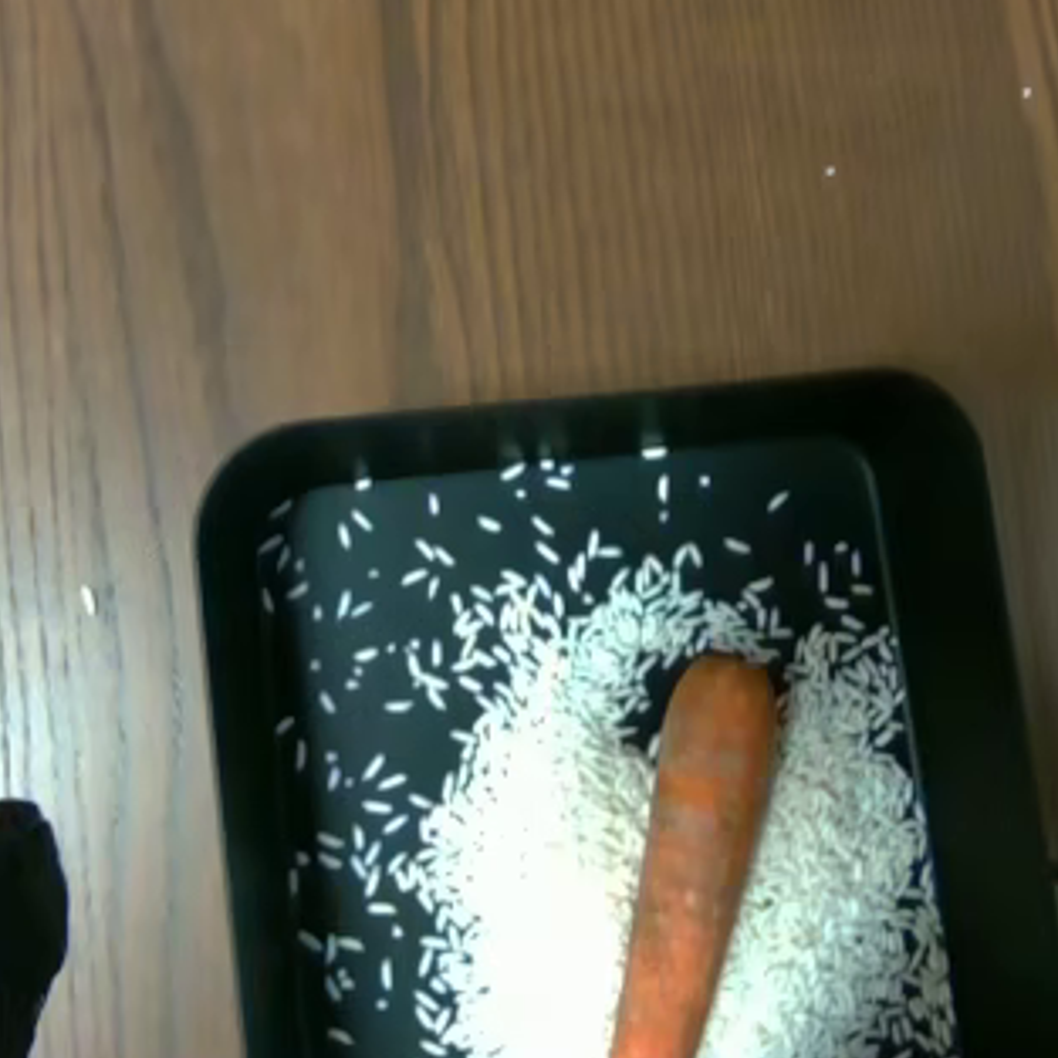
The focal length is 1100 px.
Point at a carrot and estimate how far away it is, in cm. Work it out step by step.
Pixel: (711, 765)
Endpoints: (645, 860), (745, 877)
Size in the image = sqrt((745 - 645)^2 + (877 - 860)^2) = 101 px
True size: about 2.4 cm
Depth = focal length * true size / size in the image = 1100 * 2.4 / 101 = 26.1 cm
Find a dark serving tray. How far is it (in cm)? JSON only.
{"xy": [856, 437], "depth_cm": 30.0}
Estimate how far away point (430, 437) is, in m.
0.267
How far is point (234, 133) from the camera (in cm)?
28.8
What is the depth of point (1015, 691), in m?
0.262
